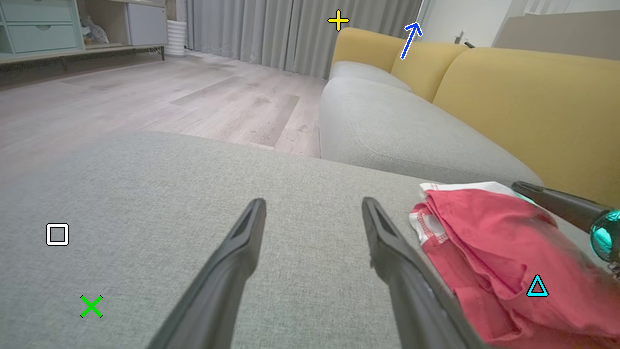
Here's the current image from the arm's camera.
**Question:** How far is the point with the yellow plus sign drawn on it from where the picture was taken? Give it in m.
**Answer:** 3.144

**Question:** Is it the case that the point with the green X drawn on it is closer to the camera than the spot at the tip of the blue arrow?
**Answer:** yes

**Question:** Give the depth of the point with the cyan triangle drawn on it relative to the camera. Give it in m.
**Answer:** 0.156

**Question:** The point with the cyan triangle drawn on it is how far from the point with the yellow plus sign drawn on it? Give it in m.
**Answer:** 3.627

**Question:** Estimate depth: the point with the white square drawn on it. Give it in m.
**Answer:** 0.176

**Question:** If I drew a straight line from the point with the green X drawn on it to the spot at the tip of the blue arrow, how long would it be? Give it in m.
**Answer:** 3.800

